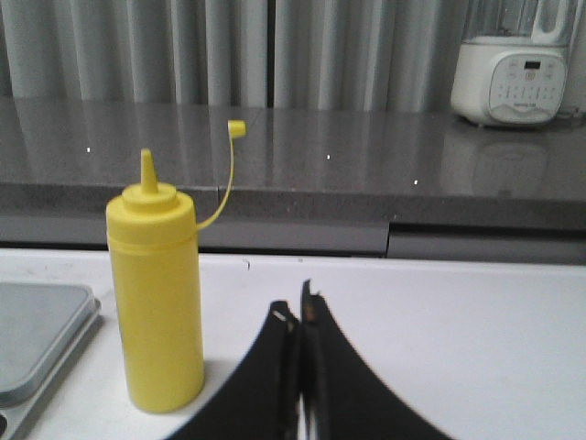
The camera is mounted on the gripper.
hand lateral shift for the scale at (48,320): 0.221 meters left.
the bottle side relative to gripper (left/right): Left.
